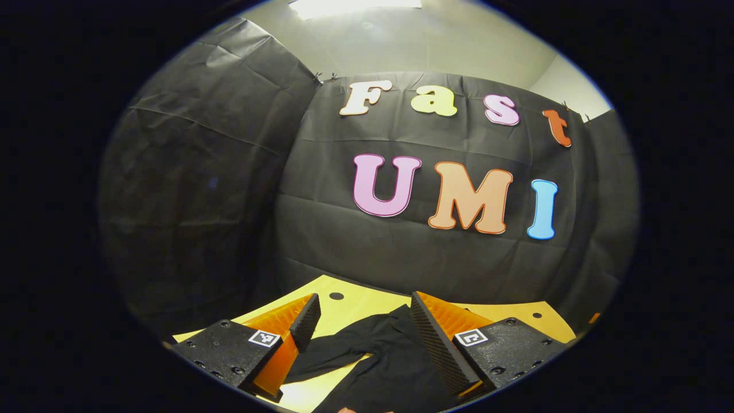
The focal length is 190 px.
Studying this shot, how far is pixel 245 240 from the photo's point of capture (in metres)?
0.674

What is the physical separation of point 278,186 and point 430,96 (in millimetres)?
976

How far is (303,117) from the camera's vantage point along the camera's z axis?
38.44 inches

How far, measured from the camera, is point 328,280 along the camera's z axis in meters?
0.654

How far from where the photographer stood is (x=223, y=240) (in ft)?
1.778

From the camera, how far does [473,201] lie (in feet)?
1.986

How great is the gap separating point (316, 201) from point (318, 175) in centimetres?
14.7

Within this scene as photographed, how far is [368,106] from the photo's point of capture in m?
0.841

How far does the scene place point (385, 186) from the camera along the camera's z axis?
2.401 ft

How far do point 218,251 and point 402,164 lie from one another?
2.786ft

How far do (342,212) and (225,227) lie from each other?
51.0 centimetres

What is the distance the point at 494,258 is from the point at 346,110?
43.72 inches

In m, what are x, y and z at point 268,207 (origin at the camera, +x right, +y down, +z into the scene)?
(-0.498, -0.006, 0.820)

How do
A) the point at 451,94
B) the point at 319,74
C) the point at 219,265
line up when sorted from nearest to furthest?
the point at 219,265 < the point at 451,94 < the point at 319,74

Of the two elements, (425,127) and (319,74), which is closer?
(425,127)

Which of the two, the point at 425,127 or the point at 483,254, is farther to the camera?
the point at 425,127

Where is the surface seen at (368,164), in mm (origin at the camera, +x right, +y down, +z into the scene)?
(7, -215, 770)

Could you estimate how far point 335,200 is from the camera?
2.605ft

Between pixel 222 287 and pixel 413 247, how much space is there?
81.9cm

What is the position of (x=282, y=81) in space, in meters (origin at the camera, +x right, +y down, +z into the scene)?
(-0.463, -0.793, 0.674)

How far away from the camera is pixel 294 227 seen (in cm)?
84.7

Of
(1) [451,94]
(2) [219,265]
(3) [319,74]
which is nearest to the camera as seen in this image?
(2) [219,265]

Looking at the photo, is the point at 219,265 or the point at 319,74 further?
the point at 319,74
